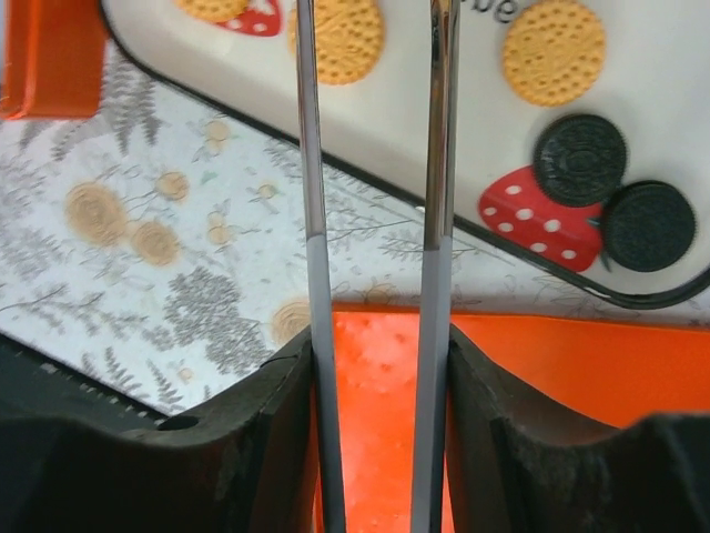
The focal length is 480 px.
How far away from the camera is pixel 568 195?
0.237 metres

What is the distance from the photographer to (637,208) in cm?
23.3

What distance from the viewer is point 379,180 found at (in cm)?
26.7

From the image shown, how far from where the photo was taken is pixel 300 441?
3.72 inches

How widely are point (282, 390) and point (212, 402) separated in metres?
0.013

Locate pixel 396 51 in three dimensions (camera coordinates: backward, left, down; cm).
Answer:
(-24.8, -2.2, -11.1)

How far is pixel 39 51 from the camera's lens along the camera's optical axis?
0.232 m

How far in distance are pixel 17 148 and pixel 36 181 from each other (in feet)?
0.070

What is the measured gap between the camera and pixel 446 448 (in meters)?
0.114

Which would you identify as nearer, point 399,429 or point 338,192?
point 338,192

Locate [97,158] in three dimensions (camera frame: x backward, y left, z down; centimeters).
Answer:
(-29.5, 15.3, -6.4)

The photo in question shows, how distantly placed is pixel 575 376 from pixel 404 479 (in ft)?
0.433

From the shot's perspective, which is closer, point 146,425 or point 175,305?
point 175,305

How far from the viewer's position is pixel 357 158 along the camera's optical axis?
0.877ft

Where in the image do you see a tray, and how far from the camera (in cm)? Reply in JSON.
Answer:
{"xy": [687, 90], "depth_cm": 22.8}

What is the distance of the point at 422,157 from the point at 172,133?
0.472 feet

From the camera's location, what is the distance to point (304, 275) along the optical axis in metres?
0.294

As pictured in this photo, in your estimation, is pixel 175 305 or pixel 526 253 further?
pixel 175 305
